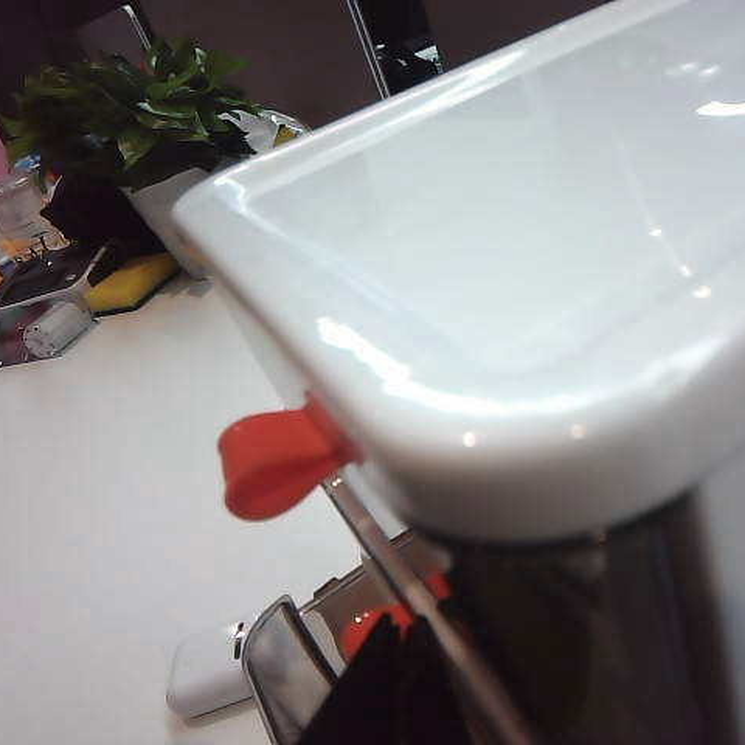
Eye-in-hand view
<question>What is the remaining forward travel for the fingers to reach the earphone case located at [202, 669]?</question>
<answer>About 0.152 meters.</answer>
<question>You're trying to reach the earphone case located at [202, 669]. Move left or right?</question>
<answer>Left.</answer>
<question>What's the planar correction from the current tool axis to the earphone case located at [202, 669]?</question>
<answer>0.124 meters left; 0.221 meters down.</answer>
